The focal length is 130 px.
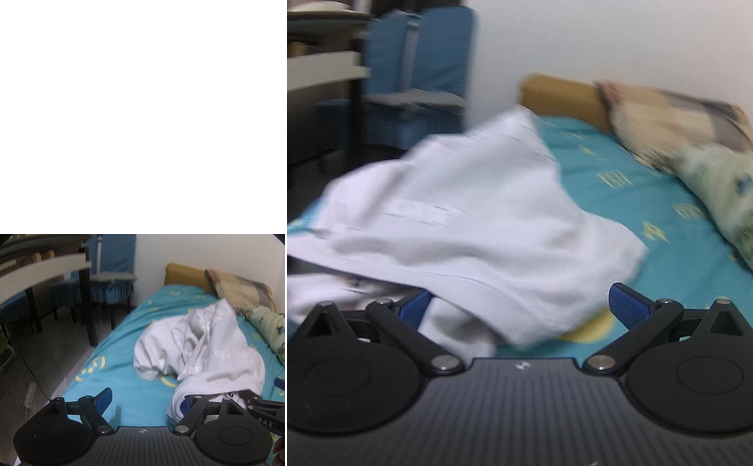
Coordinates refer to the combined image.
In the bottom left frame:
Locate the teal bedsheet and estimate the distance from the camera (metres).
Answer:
(124, 344), 0.334 metres

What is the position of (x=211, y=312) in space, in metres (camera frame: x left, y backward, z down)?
(-0.153, -0.260, -0.103)

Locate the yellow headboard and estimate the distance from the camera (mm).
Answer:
[185, 275], 866 mm

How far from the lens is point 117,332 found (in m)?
0.39

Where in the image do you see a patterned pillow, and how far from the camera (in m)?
(239, 286), 0.676 m

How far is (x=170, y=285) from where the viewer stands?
2.937ft

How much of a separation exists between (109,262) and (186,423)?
1.40 metres

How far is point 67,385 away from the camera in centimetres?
68.1

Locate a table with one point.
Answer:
[42, 273]

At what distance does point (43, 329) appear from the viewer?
3.570 feet

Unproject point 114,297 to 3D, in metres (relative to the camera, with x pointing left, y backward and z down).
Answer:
(0.215, -0.887, -0.446)

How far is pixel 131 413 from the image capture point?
0.654ft

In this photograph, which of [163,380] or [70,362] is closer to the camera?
[163,380]

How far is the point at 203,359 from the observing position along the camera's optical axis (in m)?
0.20

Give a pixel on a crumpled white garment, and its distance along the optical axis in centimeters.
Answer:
(199, 348), 20.8 centimeters

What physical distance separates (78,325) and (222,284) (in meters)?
1.26

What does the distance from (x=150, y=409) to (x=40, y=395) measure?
0.76 metres

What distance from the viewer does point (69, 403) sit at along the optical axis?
87 millimetres

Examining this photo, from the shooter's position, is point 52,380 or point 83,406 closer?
point 83,406

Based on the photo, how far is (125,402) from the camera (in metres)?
0.21

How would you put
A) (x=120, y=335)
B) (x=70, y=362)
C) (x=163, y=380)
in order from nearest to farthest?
(x=163, y=380), (x=120, y=335), (x=70, y=362)

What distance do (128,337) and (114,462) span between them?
33.3cm
